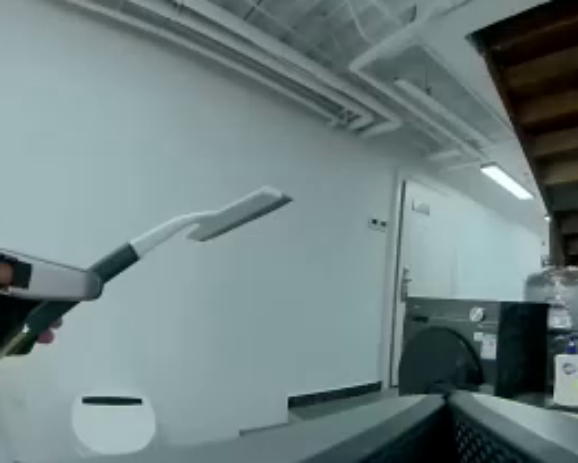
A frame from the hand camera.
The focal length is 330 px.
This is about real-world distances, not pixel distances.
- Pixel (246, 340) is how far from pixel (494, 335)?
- Approximately 1.60 metres.
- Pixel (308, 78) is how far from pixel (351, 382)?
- Approximately 2.29 metres.
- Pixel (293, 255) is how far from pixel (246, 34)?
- Approximately 1.46 metres.
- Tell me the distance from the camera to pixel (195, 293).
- Approximately 2.17 metres.
